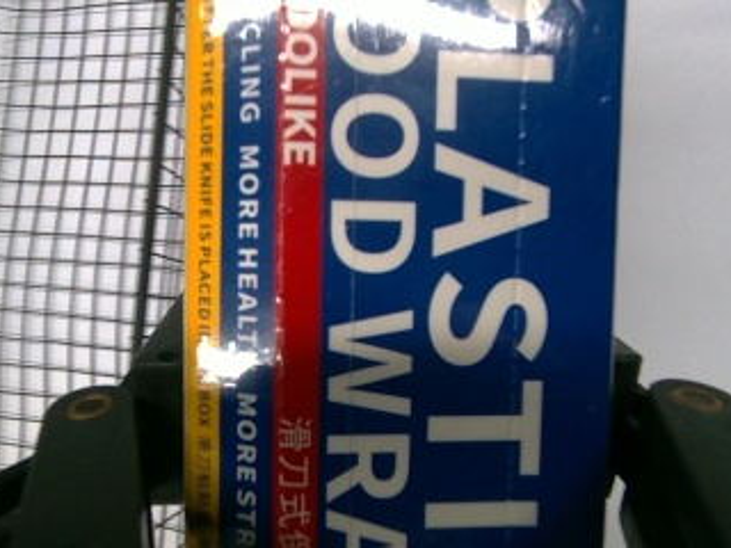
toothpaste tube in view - no
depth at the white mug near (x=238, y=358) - not visible
